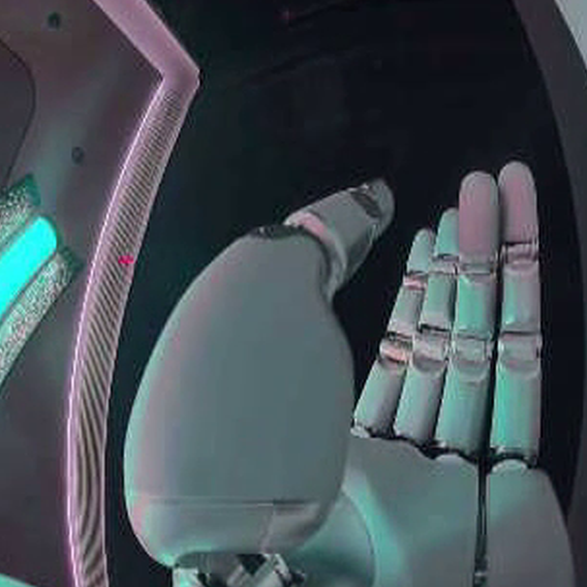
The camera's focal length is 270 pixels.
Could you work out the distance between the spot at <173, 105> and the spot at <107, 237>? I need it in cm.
66.2
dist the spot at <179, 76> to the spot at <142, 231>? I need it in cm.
75.4
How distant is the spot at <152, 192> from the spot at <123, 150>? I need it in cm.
25.6
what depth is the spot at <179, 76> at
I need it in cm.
125.8
